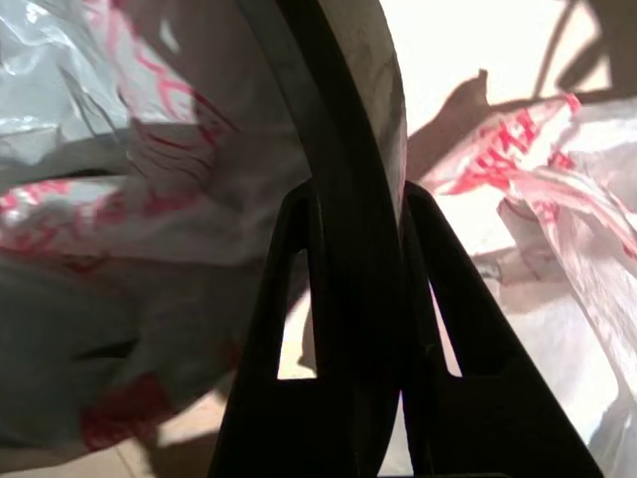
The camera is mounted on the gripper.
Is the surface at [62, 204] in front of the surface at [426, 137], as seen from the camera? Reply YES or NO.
YES.
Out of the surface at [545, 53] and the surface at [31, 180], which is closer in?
surface at [31, 180]
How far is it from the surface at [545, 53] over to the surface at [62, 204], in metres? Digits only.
0.379
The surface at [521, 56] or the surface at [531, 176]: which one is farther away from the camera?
surface at [521, 56]
